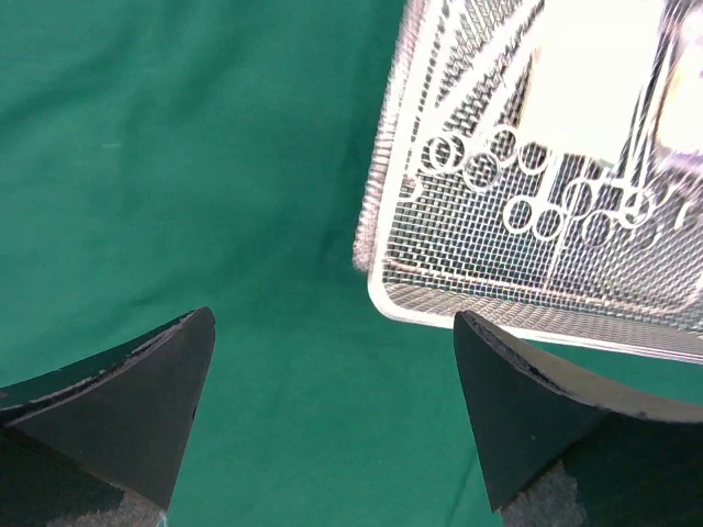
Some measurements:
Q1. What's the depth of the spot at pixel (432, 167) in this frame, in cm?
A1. 29.4 cm

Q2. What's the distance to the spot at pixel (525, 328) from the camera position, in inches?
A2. 11.1 in

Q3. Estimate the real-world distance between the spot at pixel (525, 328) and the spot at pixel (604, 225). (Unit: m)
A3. 0.123 m

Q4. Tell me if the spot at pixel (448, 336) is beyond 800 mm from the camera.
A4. No

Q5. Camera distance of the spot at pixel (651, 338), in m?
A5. 0.324 m

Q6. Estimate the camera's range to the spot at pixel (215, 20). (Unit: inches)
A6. 9.7 in

